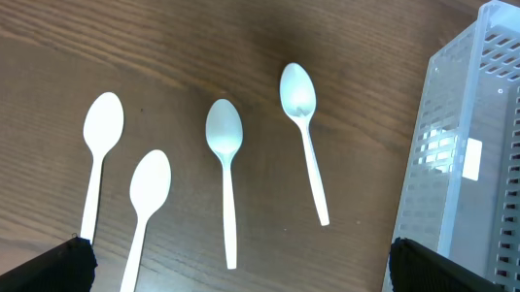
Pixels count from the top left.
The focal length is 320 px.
How far sideways must you move the gripper to be aligned with the white plastic utensil seen at (297, 94)? -> Right: 6.2 cm
How far is the white basket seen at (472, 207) laterally from where the fingertips are? -> Right: 25.0 cm
Project the fingertip-to-white basket vector onto the approach axis: how long is it? -> 19.9 cm
Determine the axial distance between the fingertips and the white plastic utensil seen at (297, 94). -> 24.7 cm
